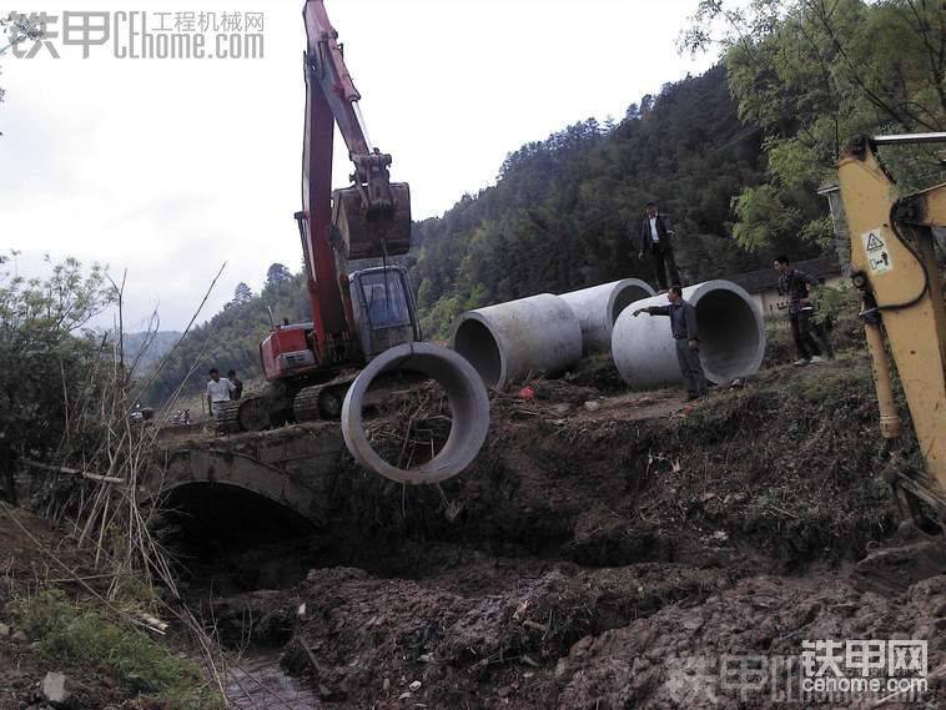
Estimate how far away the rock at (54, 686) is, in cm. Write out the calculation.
Opposite edges: (54, 672), (54, 704)
Physical size ≈ 17.9 cm
Size in pixels = 704 − 672 = 32 px
Focal length ≈ 890 px
Distance from the camera = focal length × physical size ÷ size in pixels = 890 × 17.9 ÷ 32 = 497.8 cm
